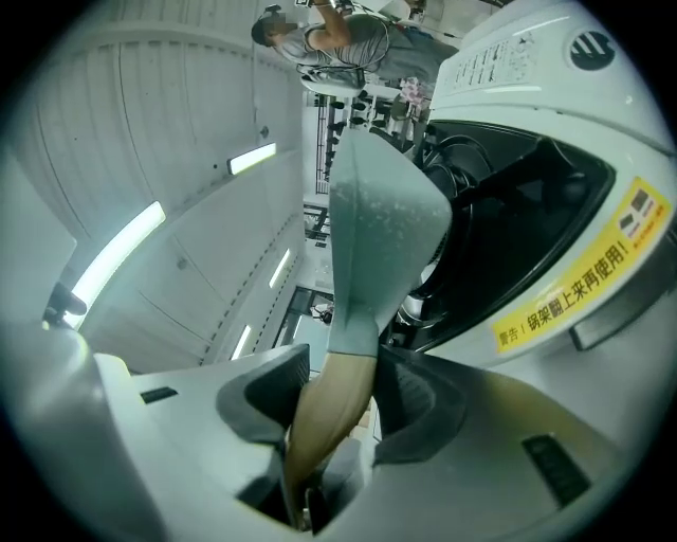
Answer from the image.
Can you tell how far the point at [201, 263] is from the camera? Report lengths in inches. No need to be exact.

69

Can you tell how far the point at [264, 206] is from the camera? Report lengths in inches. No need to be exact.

117

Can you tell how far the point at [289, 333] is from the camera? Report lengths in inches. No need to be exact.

155

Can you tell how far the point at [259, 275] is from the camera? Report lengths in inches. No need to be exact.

124

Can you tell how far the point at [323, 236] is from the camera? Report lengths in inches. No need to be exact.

178

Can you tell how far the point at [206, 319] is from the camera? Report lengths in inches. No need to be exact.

77

